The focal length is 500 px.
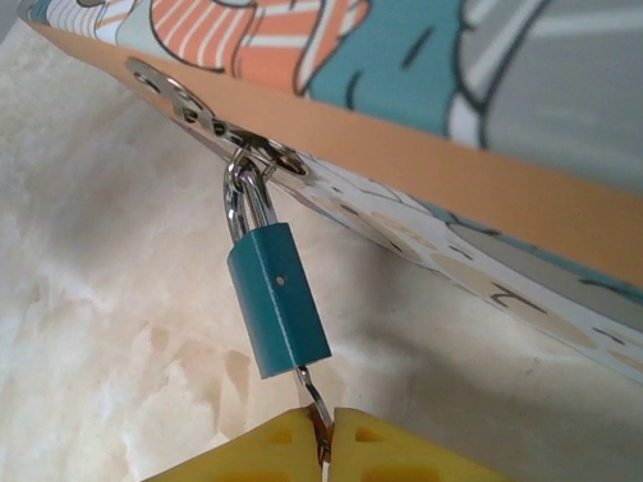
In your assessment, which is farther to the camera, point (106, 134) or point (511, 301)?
point (106, 134)

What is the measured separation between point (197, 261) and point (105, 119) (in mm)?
136

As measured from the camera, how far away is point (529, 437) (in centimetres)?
8.6

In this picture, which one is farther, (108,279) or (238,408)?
(108,279)

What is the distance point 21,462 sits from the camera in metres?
0.169

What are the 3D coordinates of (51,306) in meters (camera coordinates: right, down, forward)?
(-0.111, 0.027, 0.203)

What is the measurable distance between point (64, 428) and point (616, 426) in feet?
0.521

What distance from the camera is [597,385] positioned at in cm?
8.3

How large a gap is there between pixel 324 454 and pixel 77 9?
3.50 inches

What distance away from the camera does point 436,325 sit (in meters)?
0.104

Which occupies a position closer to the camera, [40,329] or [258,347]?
[258,347]

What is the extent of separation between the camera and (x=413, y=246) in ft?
0.309

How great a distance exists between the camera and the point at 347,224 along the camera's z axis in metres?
0.123

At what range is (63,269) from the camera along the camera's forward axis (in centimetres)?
21.1

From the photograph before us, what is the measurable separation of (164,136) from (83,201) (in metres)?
0.053

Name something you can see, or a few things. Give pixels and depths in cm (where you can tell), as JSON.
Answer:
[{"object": "padlock", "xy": [279, 299], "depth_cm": 9.0}, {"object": "key", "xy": [309, 391], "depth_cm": 9.2}, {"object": "tin", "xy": [519, 51]}]

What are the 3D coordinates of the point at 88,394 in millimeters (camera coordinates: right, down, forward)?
(-76, 50, 163)

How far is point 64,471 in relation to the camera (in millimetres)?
153
